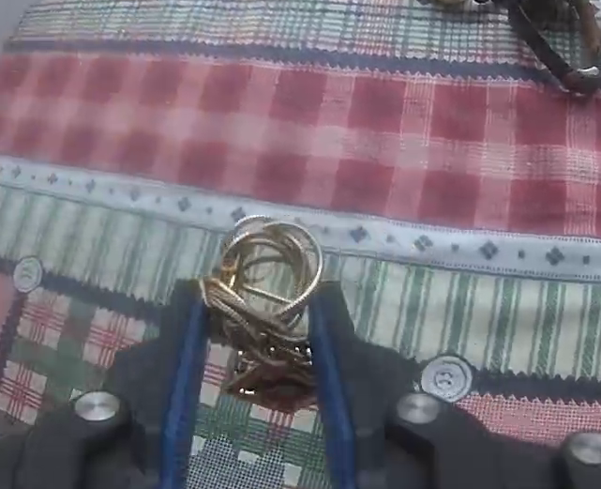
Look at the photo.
Input: Does the gap between the lens and pixel [67, 422] exceed 3.5 centimeters? (yes/no)
Output: Yes
Input: If you measured from the camera, how much farther would pixel [473, 230] be than pixel [429, 435] (centimetres)?
Output: Roughly 20 centimeters
Input: Length of the straight line joining pixel [473, 230] and pixel [128, 8] (centimetres)?
Output: Roughly 28 centimeters
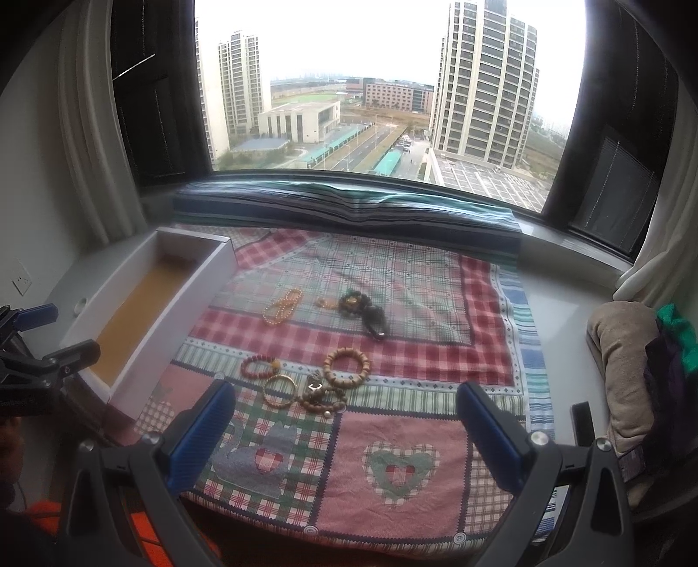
Input: Does the gap between the lens and pixel [514, 336] exceed 27 centimeters? (yes/no)
Output: Yes
Input: If you measured from the camera, how much farther would pixel [391, 225] be than pixel [221, 308] (centimetres)?
Output: Roughly 15 centimeters
Input: Length of the straight line joining pixel [391, 225] and pixel [169, 474] (centimetres)?
Output: Roughly 76 centimeters
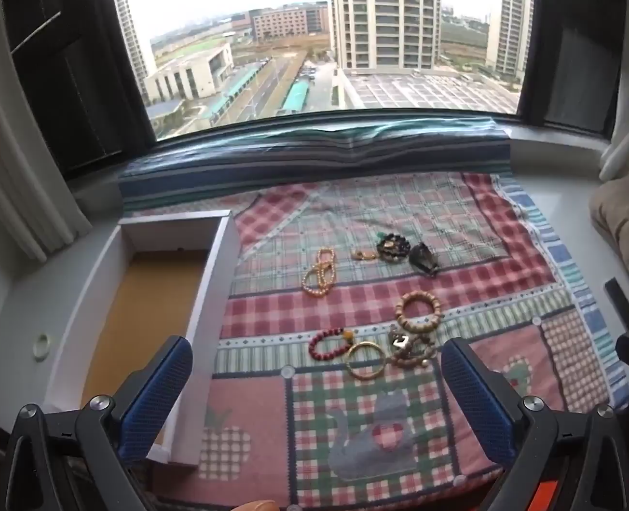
Input: Does the gap between the lens and pixel [243, 13] exceed 35 centimeters? (yes/no)
Output: Yes
Input: Length of the straight line joining pixel [327, 198] and pixel [297, 39] (centimetres)?
Output: Roughly 46 centimeters
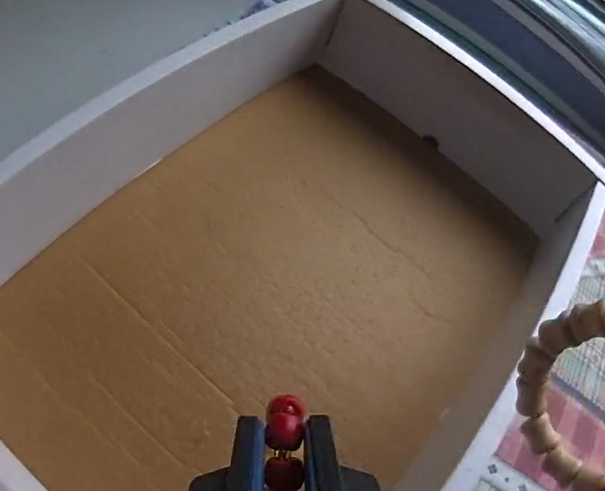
Input: Does the gap between the lens and pixel [342, 297] exceed 80 centimeters? (yes/no)
Output: No
Input: Length of the straight line joining pixel [342, 297] and pixel [204, 409] (centimetres)?
Output: Roughly 13 centimeters
